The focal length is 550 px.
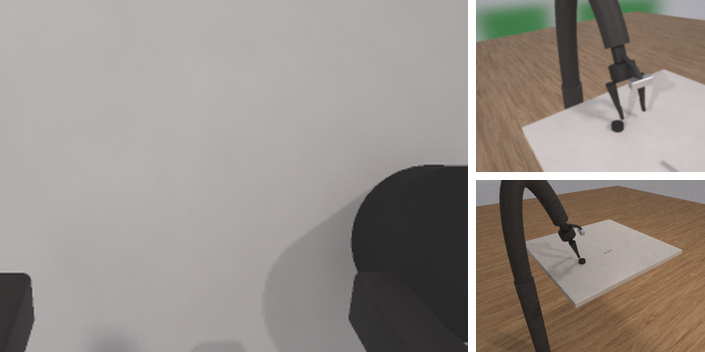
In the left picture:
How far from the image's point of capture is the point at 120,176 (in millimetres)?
144

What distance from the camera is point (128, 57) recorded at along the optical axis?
0.14 metres

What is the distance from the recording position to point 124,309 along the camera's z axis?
0.477ft

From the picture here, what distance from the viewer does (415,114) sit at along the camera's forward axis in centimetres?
15.0

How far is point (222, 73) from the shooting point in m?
0.15

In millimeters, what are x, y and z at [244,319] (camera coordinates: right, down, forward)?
(2, 37, 148)

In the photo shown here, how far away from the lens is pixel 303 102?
0.15m

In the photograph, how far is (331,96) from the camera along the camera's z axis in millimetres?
148

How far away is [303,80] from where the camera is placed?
0.484ft

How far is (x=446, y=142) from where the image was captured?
15.1 cm
